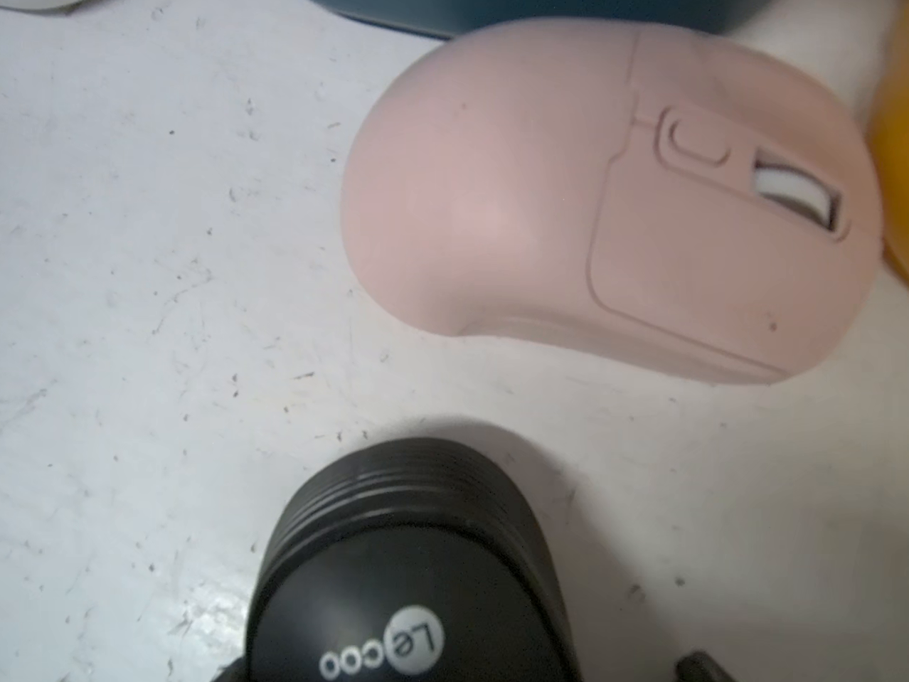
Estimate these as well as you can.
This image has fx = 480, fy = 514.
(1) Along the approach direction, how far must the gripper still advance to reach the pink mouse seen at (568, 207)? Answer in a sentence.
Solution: The forward distance from the fingertips along the tool axis to the pink mouse seen at (568, 207) is 2 centimeters.
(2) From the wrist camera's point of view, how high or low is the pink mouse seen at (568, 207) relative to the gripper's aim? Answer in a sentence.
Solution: On the wrist cam picture, the pink mouse seen at (568, 207) is away from where the fingers aim, vertically, by 8 centimeters up.
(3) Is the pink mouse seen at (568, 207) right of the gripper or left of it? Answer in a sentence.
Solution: To line up with the pink mouse seen at (568, 207), the gripper must shift right.
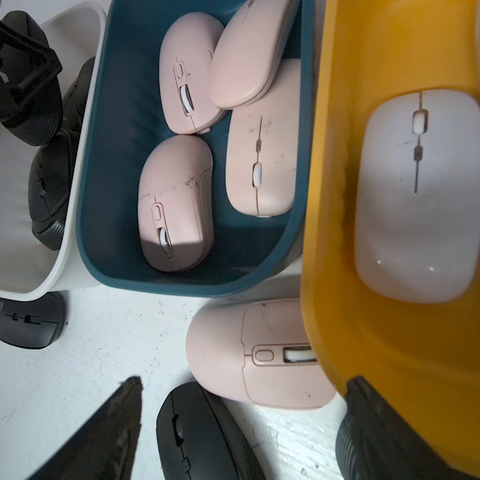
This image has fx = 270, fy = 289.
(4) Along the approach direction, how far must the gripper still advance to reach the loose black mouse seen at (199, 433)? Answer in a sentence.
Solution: The forward distance from the fingertips along the tool axis to the loose black mouse seen at (199, 433) is 4 centimeters.
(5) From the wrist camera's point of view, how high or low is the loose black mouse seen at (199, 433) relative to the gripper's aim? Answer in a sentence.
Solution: On the wrist cam picture, the loose black mouse seen at (199, 433) is away from where the fingers aim, vertically, by 9 centimeters down.
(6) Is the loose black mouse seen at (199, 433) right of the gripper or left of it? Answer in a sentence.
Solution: To line up with the loose black mouse seen at (199, 433), the gripper must shift left.
